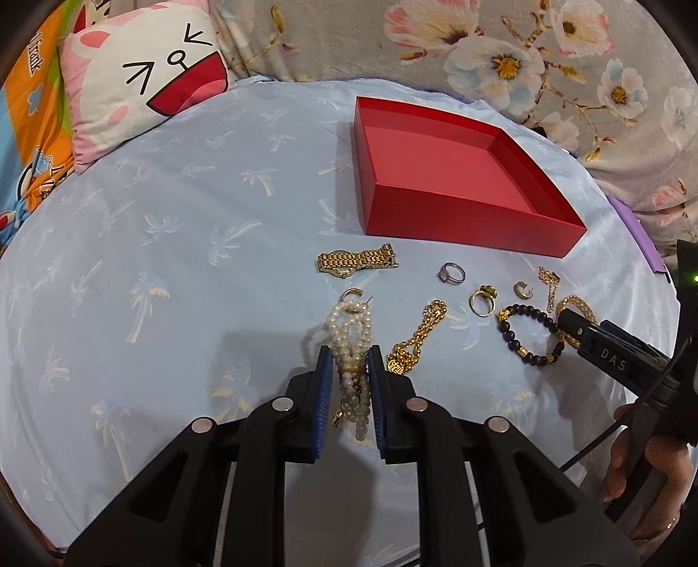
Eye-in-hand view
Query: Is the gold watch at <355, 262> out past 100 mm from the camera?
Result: yes
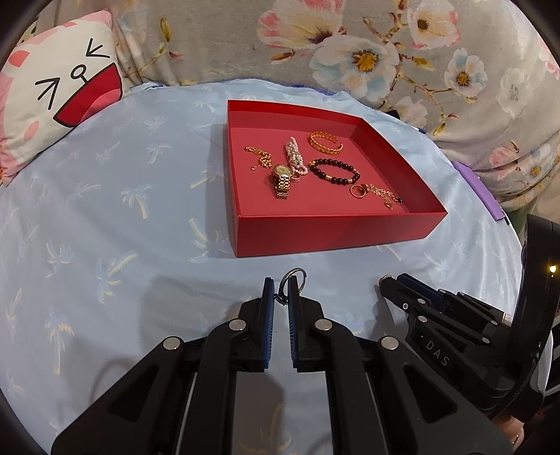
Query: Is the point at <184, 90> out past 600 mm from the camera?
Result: no
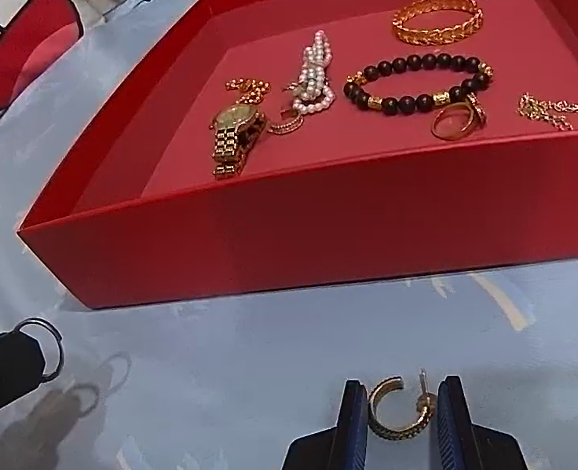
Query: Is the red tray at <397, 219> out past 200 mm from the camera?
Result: no
